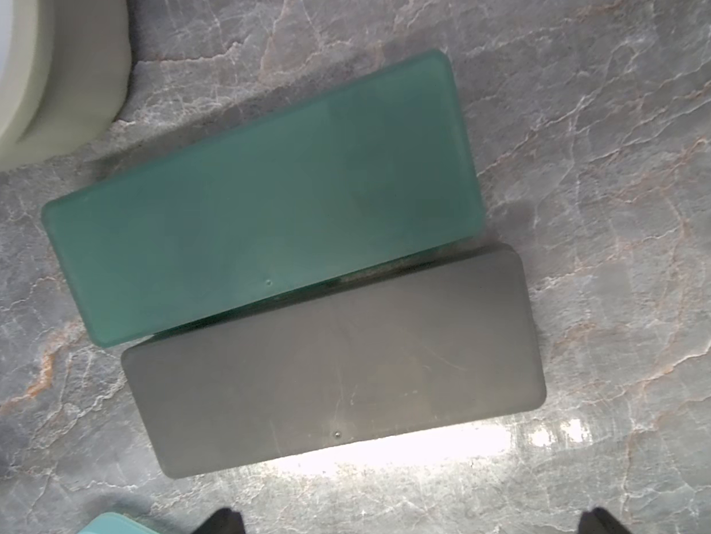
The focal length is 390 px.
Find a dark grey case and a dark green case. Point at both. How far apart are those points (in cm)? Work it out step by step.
Dark grey case: pixel (329, 360), depth ≈ 17.1 cm
Dark green case: pixel (258, 200), depth ≈ 16.0 cm
Gap across the image ≈ 6.9 cm
Depth gap = 17.1 - 16.0 = 1.1 cm
Total distance = √(gap across the image² + depth gap²) = √(6.9² + 1.1²) = 7.0 cm
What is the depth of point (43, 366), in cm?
22.2
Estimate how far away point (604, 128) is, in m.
0.165
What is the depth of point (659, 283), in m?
0.175
